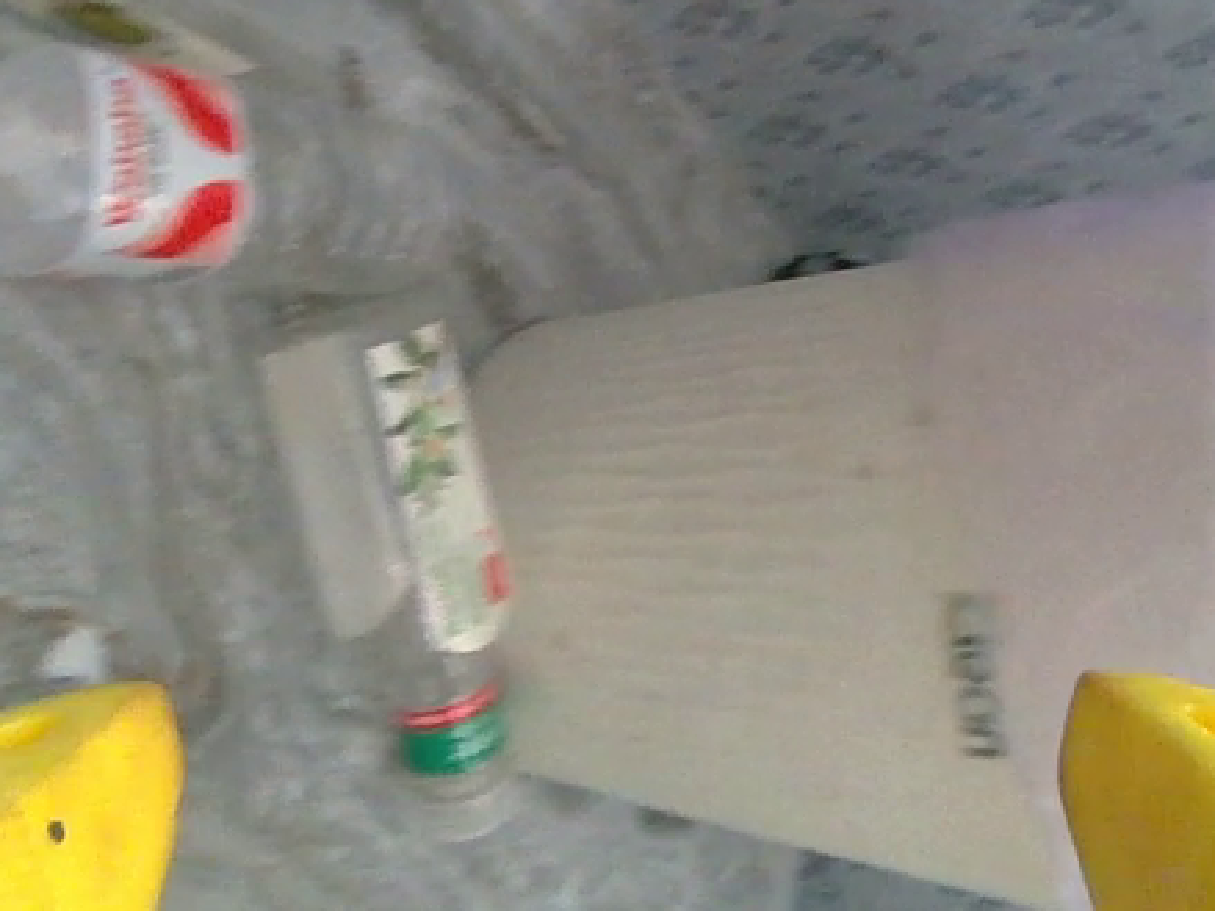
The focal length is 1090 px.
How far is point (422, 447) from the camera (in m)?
0.374
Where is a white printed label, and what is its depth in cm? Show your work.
Location: (416, 377)
Endpoints: (408, 335), (476, 649)
Apparent size = √((476 - 408)² + (649 - 335)²) = 321 px
Real size ≈ 11.6 cm
Depth = focal length × real size / apparent size = 1090 × 11.6 / 321 = 39.4 cm
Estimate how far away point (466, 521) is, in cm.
39.0
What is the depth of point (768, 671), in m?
0.362
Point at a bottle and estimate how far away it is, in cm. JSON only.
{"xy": [109, 164], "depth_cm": 28.0}
